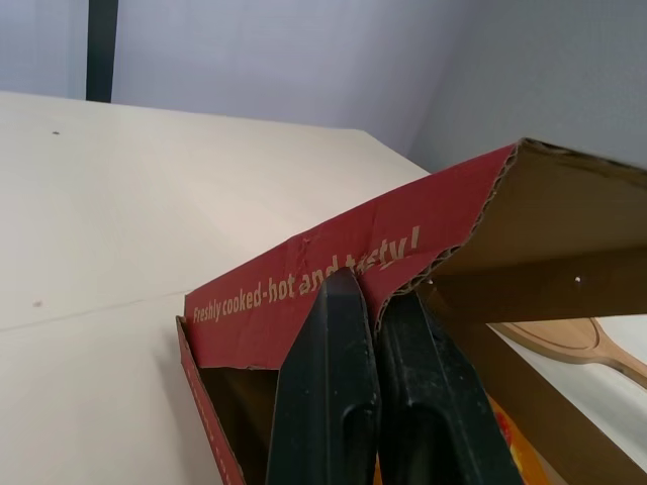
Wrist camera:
**Question:** Depth reading at the wooden peel near (566, 338) (cm)? Round it.
**Answer:** Approximately 40cm.

**Question:** Determine whether the surface at (91, 56) is positioned farther from the camera than the surface at (421, 263).
**Answer:** Yes.

**Question:** the depth at the surface at (235, 30) (cm)? Round it.
**Answer:** Approximately 78cm.

**Question:** Which of the surface at (30, 49) or the surface at (448, 250) is the shorter distance from the camera?
**Answer:** The surface at (448, 250).

